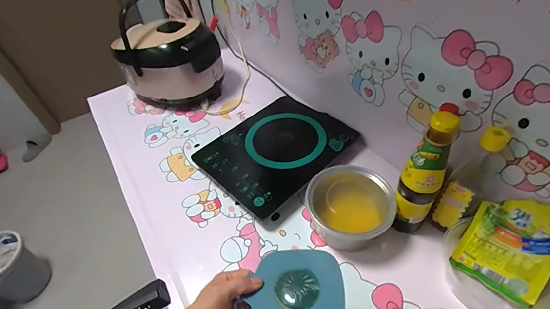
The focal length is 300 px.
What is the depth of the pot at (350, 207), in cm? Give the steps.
Edges: (304, 204), (396, 204)
Physical size ≈ 18.0 cm
Size in pixels = 396 − 304 = 92 px
Distance from the camera = focal length × physical size / size in pixels = 300 × 18.0 / 92 = 58.7 cm
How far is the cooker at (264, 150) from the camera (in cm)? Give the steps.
Edges: (229, 195), (323, 112)
Physical size ≈ 31.9 cm
Size in pixels = √((323 − 229)² + (195 − 112)²) = 125 px
Distance from the camera = focal length × physical size / size in pixels = 300 × 31.9 / 125 = 76.6 cm
